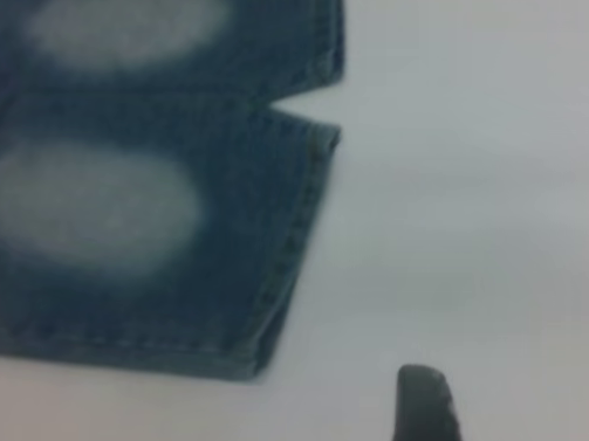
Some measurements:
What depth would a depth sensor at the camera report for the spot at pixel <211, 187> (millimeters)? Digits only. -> 494
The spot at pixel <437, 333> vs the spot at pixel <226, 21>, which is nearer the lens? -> spot at pixel <437, 333>
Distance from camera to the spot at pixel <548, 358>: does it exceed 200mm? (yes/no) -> Yes.
